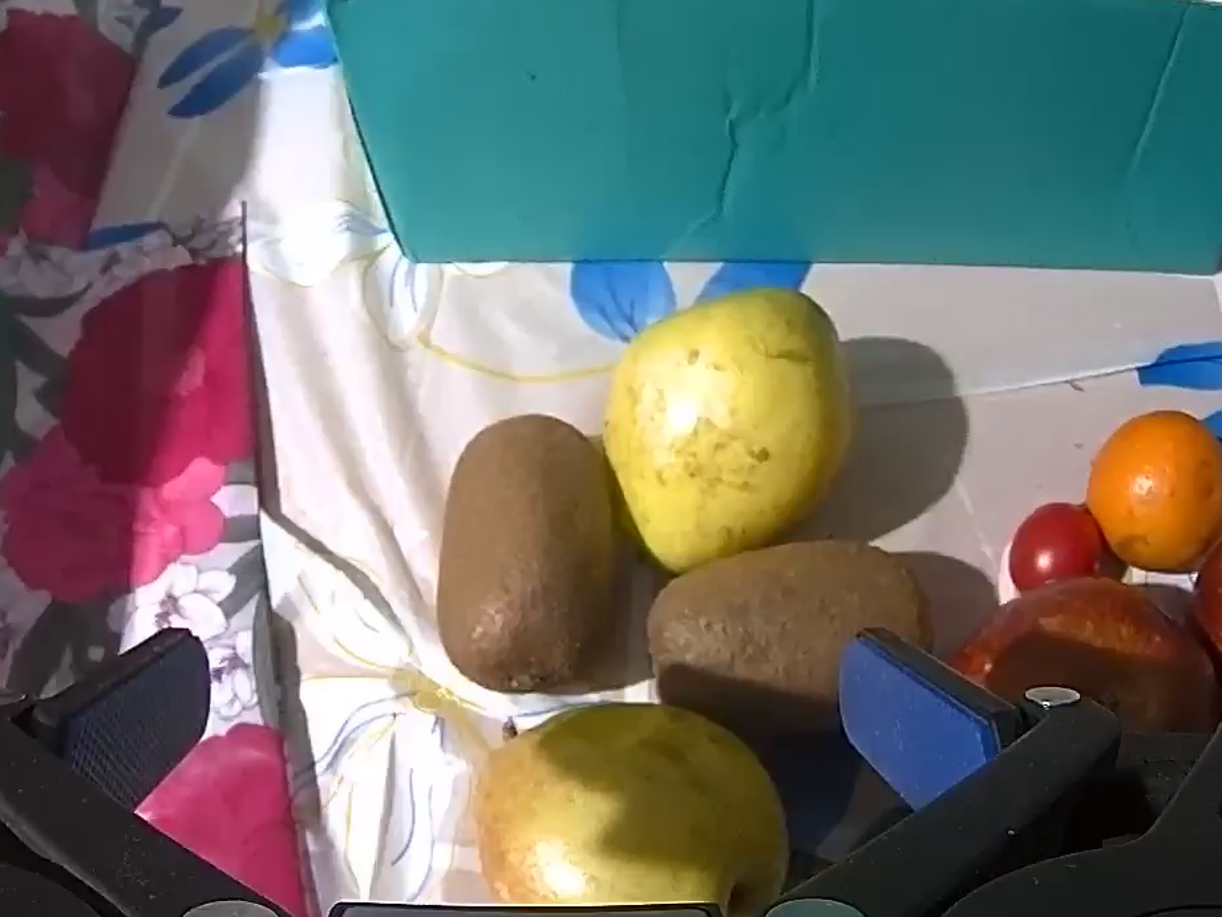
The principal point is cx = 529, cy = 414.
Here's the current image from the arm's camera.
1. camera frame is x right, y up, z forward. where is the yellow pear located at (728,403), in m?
[0.047, -0.001, 0.220]
